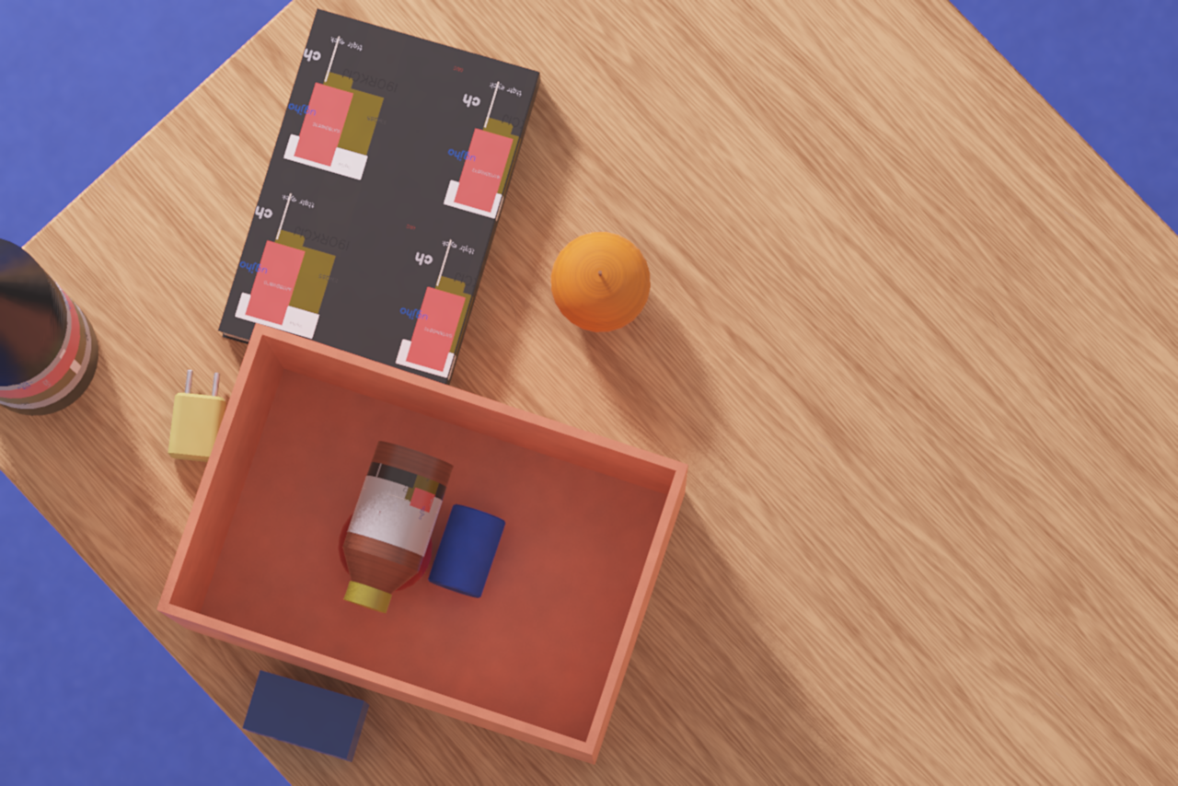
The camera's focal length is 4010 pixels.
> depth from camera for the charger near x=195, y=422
The charger near x=195, y=422 has a depth from the camera of 9.2 feet.
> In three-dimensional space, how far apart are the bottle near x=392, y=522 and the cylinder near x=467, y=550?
The distance separating the bottle near x=392, y=522 and the cylinder near x=467, y=550 is roughly 0.3 feet.
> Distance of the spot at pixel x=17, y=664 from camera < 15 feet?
Yes
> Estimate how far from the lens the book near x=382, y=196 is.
Seen from the camera, the book near x=382, y=196 lies at a depth of 9.2 feet.
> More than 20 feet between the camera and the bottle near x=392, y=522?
No
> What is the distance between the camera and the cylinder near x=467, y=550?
Seen from the camera, the cylinder near x=467, y=550 lies at a depth of 9.0 feet.
